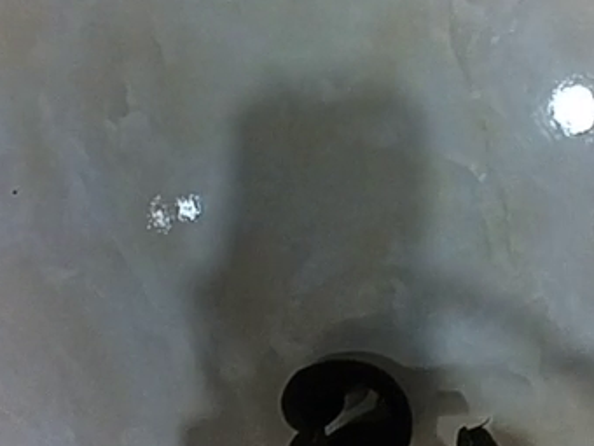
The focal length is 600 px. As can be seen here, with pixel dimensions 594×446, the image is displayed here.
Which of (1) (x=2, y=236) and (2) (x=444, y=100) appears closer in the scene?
(2) (x=444, y=100)

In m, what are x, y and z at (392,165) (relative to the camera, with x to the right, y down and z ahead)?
(0.018, -0.011, 0.109)

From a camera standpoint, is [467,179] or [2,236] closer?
[467,179]

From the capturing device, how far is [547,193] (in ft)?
0.335

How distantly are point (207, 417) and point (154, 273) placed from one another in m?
0.033

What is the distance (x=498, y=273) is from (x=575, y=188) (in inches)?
0.84

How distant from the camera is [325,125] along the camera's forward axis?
111 millimetres

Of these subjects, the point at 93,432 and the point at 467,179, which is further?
the point at 93,432

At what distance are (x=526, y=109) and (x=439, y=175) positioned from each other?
0.020 meters

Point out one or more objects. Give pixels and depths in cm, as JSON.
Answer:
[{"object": "small black earbud", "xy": [378, 441], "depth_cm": 11.3}]

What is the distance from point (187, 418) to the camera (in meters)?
0.128

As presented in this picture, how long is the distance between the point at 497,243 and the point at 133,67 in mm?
82

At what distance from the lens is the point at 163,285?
125 mm

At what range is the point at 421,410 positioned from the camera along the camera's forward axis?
11.4 cm

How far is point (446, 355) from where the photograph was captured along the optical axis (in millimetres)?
111

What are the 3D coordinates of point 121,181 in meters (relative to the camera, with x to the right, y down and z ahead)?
(-0.038, -0.008, 0.124)

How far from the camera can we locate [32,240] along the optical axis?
13.3 centimetres

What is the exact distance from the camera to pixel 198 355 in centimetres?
12.5
